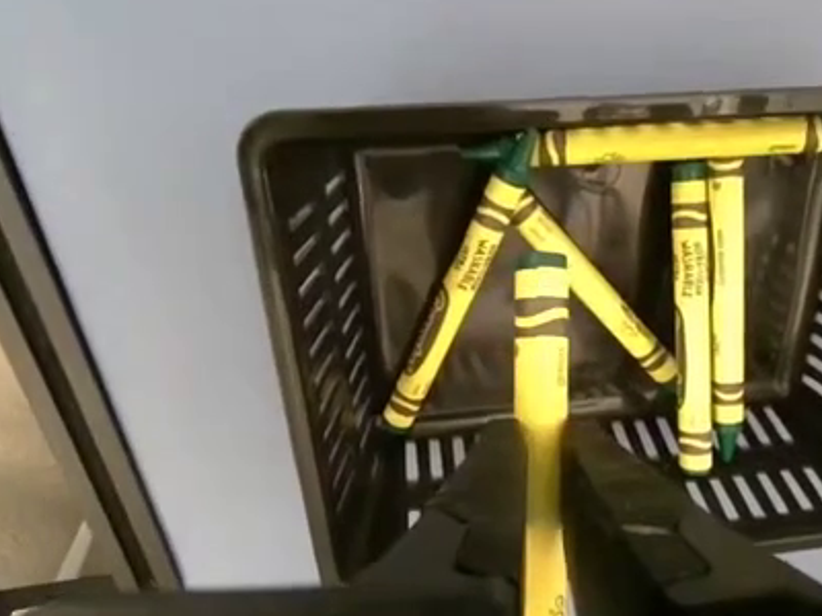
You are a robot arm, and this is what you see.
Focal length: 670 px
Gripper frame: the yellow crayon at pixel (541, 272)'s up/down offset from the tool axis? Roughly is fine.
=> up: 3 cm
